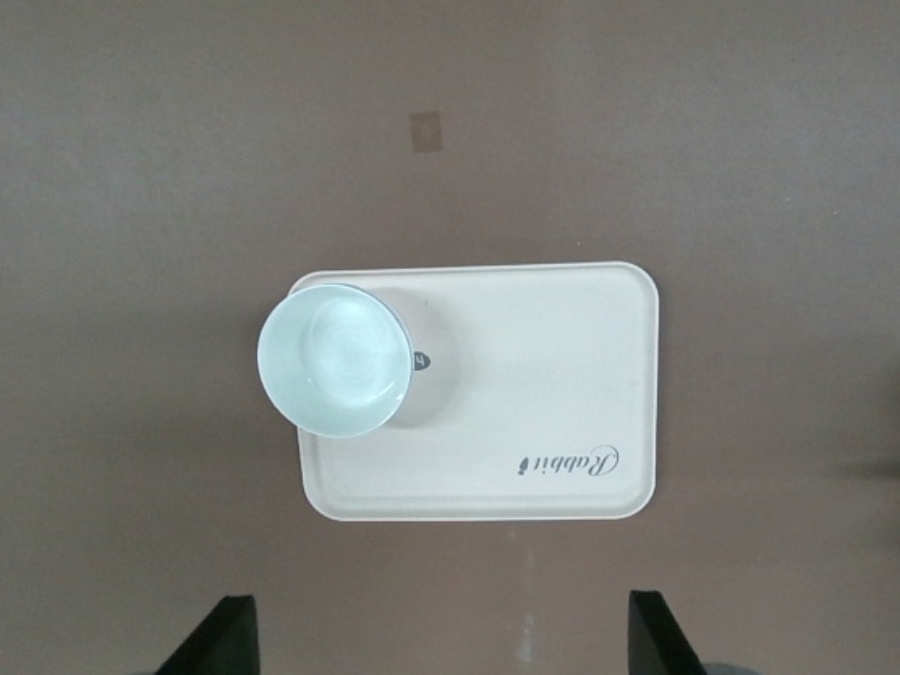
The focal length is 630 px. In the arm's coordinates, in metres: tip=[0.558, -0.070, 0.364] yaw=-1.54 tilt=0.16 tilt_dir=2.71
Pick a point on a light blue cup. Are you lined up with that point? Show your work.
Light blue cup: pixel (335, 348)
Where the gripper would land: (505, 339)
Error right in the image ~ -0.140 m
Error up in the image ~ -0.004 m
Image right, in the arm's axes = (cos(yaw), sin(yaw)) = (cos(-1.54), sin(-1.54)) = (0.031, -1.000)
Image up, in the arm's axes = (-sin(yaw), cos(yaw)) = (1.000, 0.031)
Move = error right * image right + error up * image up = -0.140 * (0.031, -1.000) + (-0.004) * (1.000, 0.031) = (-0.008, 0.140) m
Target = tip + move = (0.558, -0.070) + (-0.008, 0.140) = (0.550, 0.070) m
Length of the move = sqrt((-0.008)**2 + 0.140**2) = 0.140 m
Lined up (within 0.02 m)? 0.140 >= 0.02, so no
